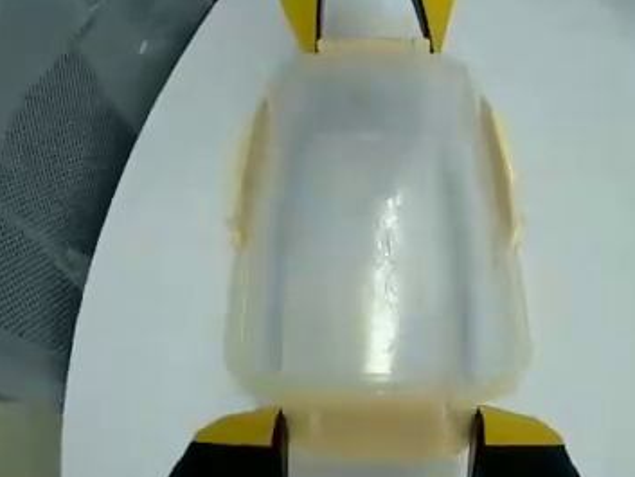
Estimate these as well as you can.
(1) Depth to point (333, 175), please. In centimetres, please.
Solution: 21.6 centimetres.
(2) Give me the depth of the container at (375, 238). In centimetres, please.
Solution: 19.5 centimetres.
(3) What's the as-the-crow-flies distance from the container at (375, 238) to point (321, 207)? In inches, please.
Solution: 1.4 inches.
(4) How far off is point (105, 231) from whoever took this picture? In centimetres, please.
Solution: 24.2 centimetres.
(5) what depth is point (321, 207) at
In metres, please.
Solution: 0.207 metres.
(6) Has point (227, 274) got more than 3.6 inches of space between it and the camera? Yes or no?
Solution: Yes.
